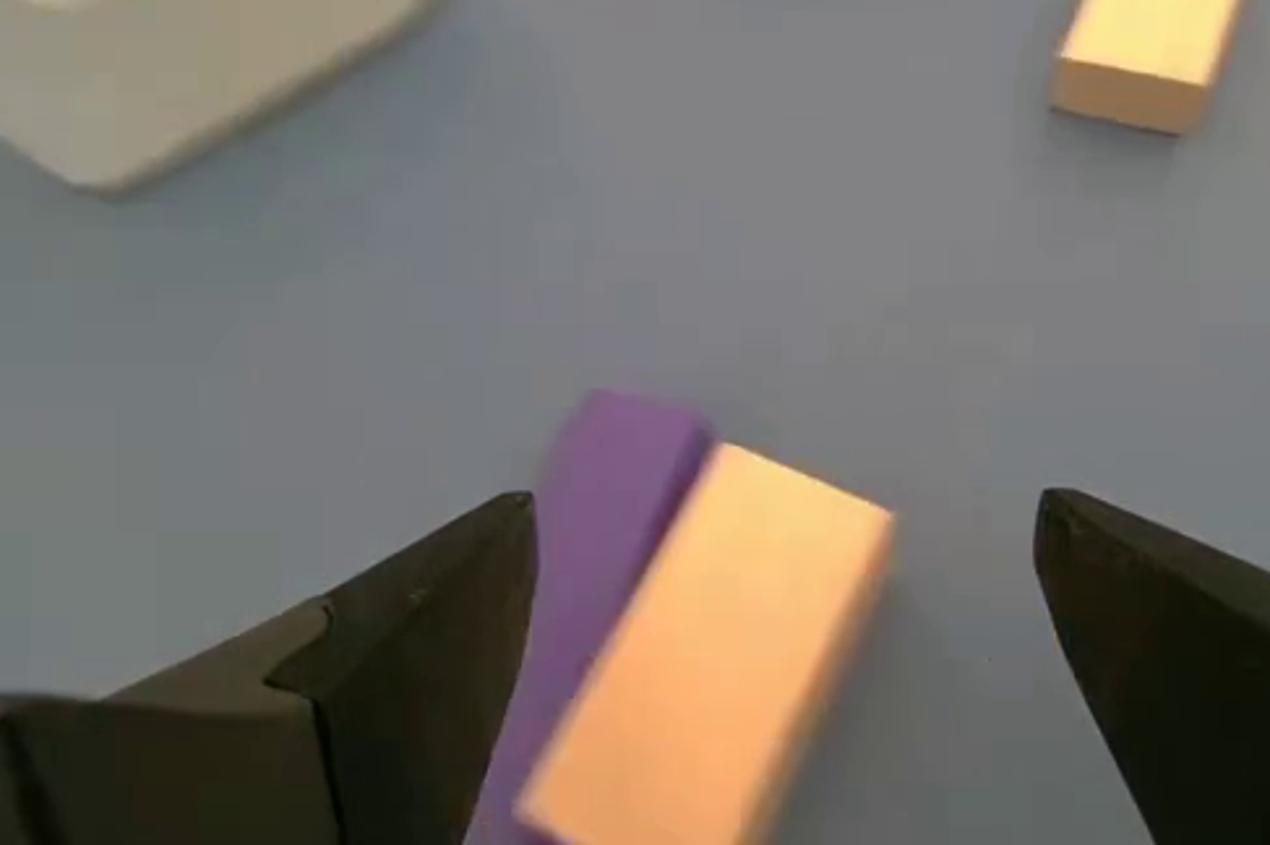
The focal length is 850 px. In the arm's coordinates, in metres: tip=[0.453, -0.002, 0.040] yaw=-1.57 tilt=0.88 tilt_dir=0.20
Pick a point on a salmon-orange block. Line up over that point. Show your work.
Salmon-orange block: at (718, 637)
Spot straight below the gripper: (799, 565)
Gap right in the image ≈ -0.012 m
Gap up in the image ≈ -0.010 m
Image right, in the arm's axes = (cos(yaw), sin(yaw)) = (cos(-1.57), sin(-1.57)) = (0.001, -1.000)
Image up, in the arm's axes = (-sin(yaw), cos(yaw)) = (1.000, 0.001)
Move = gap right × image right + gap up × image up = -0.012 × (0.001, -1.000) + (-0.010) × (1.000, 0.001) = (-0.010, 0.012) m
Goal = tip + move = (0.453, -0.002) + (-0.010, 0.012) = (0.443, 0.010) m
Distance to move = √((-0.010)² + 0.012²) = 0.016 m
Already lined up (within 0.02 m)? 0.016 < 0.02, so yes
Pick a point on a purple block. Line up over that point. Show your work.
Purple block: at (603, 556)
Spot straight below the gripper: (799, 565)
Gap right in the image ≈ -0.034 m
Gap up in the image ≈ 0.007 m
Image right, in the arm's axes = (cos(yaw), sin(yaw)) = (cos(-1.57), sin(-1.57)) = (0.001, -1.000)
Image up, in the arm's axes = (-sin(yaw), cos(yaw)) = (1.000, 0.001)
Move = gap right × image right + gap up × image up = -0.034 × (0.001, -1.000) + 0.007 × (1.000, 0.001) = (0.007, 0.034) m
Goal = tip + move = (0.453, -0.002) + (0.007, 0.034) = (0.460, 0.032) m
Distance to move = √(0.007² + 0.034²) = 0.035 m
Already lined up (within 0.02 m)? 0.035 ≥ 0.02, so no
